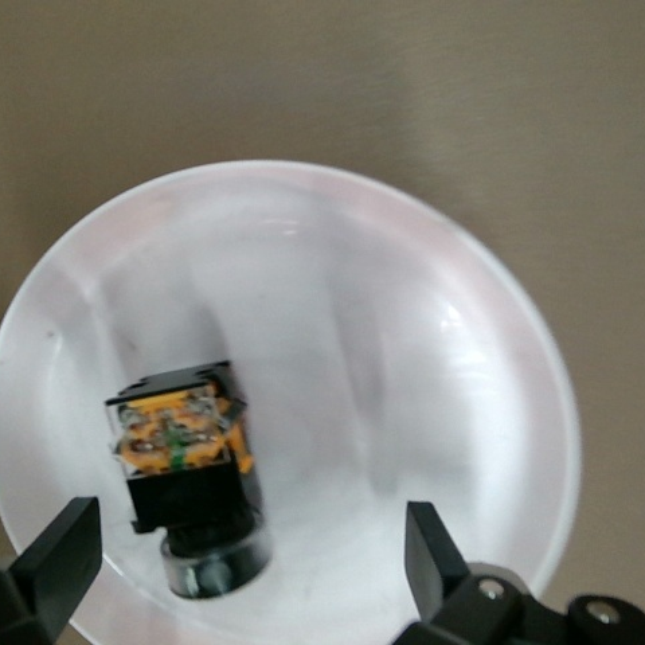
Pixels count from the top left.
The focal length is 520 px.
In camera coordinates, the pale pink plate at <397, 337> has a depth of 16 centimetres.
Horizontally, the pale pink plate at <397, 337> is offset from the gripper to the right.
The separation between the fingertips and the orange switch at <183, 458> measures 3 centimetres.
